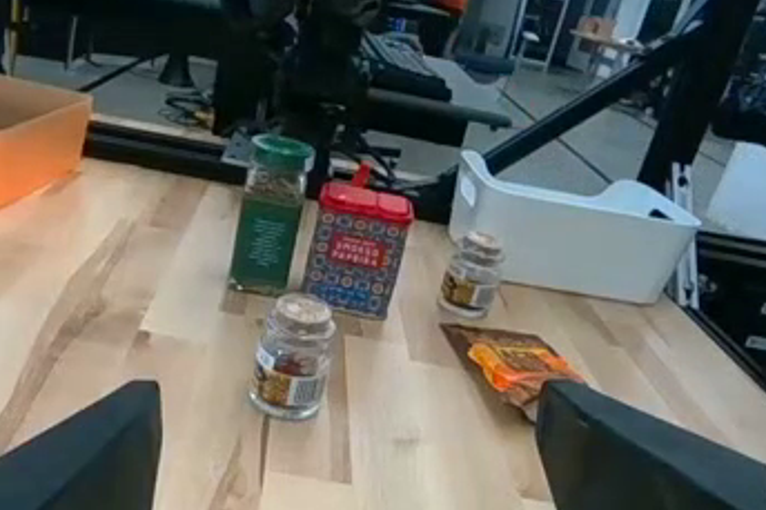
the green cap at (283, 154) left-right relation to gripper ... Left.
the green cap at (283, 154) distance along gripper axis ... 39.2 cm.
